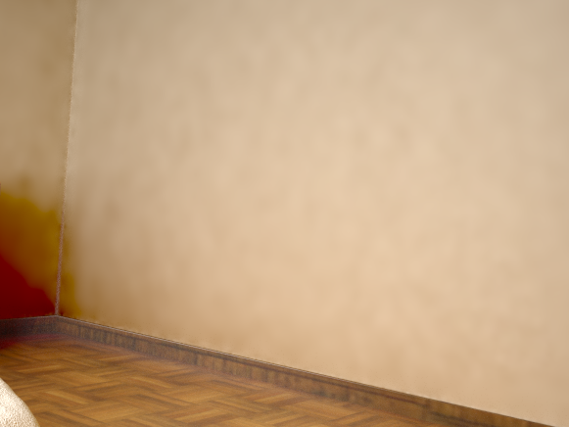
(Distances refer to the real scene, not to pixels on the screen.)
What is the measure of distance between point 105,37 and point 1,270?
1.50m

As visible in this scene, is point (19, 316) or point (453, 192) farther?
point (19, 316)

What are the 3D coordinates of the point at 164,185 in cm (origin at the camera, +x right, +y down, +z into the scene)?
(-67, -15, 475)

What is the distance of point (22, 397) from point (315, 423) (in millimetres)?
1238

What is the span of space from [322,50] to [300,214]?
798mm

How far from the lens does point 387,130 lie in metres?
3.95

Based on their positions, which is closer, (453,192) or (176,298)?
(453,192)

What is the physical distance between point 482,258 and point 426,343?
1.48ft

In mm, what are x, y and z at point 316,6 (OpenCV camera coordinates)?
(154, -1001, 4184)

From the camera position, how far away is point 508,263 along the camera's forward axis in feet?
11.8

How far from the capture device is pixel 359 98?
403cm

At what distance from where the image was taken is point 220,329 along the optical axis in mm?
4487

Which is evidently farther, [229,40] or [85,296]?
[85,296]

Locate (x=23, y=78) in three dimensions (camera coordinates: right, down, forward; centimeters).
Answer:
(-152, -78, 493)

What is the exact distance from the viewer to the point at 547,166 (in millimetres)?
3526

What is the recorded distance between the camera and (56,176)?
517cm

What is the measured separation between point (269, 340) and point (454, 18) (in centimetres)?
176

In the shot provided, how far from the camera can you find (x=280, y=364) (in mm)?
4260

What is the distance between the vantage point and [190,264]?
462 cm

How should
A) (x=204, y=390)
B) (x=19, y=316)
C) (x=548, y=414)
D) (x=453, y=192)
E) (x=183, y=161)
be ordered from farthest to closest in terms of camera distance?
(x=19, y=316)
(x=183, y=161)
(x=204, y=390)
(x=453, y=192)
(x=548, y=414)

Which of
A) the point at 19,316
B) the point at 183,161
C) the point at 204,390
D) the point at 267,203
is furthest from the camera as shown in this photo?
the point at 19,316

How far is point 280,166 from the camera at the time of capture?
429 centimetres

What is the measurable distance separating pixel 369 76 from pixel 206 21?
1080mm
